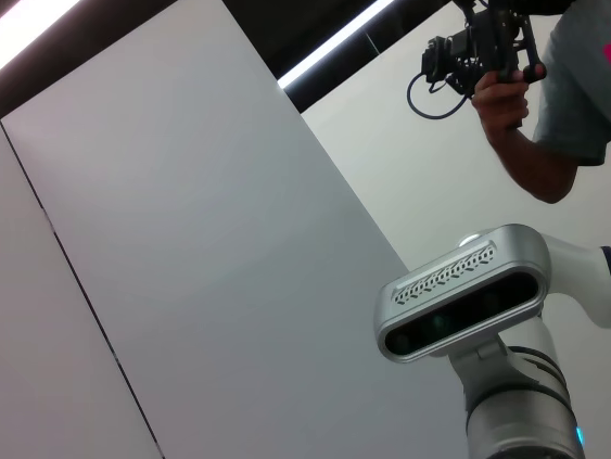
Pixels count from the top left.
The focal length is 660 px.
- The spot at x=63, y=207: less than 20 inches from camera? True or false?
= false
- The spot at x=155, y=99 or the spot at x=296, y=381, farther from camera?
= spot at x=155, y=99
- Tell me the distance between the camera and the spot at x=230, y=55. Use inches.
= 39.8
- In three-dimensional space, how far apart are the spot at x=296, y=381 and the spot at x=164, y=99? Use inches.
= 18.5
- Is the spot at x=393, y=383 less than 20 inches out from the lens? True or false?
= false
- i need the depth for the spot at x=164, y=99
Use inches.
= 39.6
